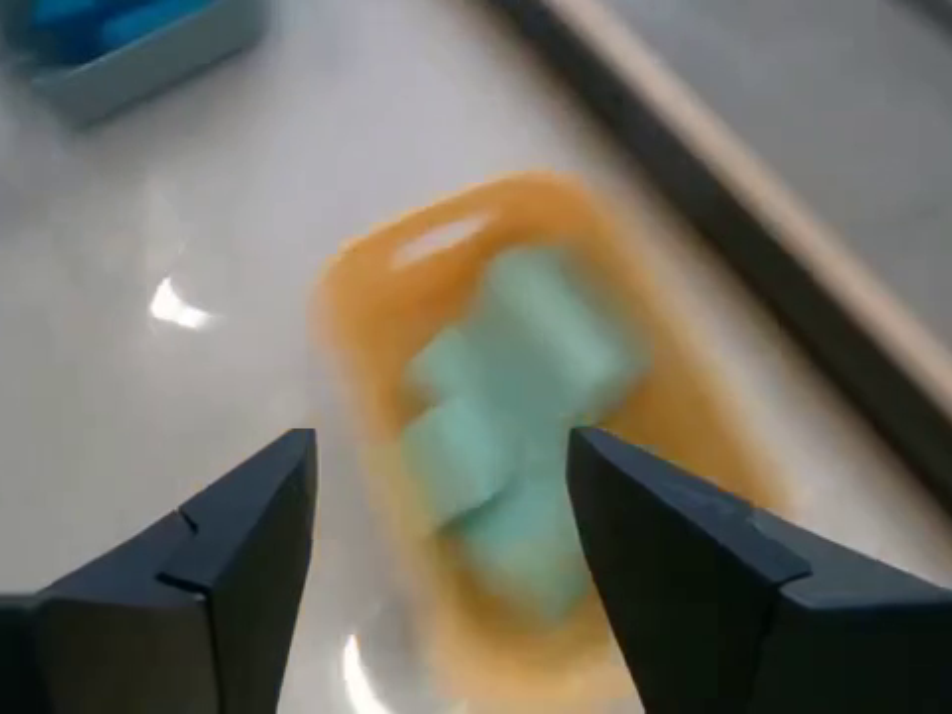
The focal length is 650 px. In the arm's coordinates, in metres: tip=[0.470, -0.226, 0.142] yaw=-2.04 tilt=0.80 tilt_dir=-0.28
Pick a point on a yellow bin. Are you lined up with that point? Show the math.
Yellow bin: pixel (361, 298)
Going straight down, the gripper lands at: (492, 546)
Error right in the image ≈ -0.038 m
Error up in the image ≈ 0.077 m
Image right, in the arm's axes = (cos(yaw), sin(yaw)) = (cos(-2.04), sin(-2.04)) = (-0.452, -0.892)
Image up, in the arm's axes = (-sin(yaw), cos(yaw)) = (0.892, -0.452)
Move = error right × image right + error up × image up = -0.038 × (-0.452, -0.892) + 0.077 × (0.892, -0.452) = (0.086, -0.001) m
New position = tip + move = (0.470, -0.226) + (0.086, -0.001) = (0.556, -0.227) m
Length of the move = √(0.086² + (-0.001)²) = 0.086 m
Lined up (within 0.02 m)? 0.086 ≥ 0.02, so no
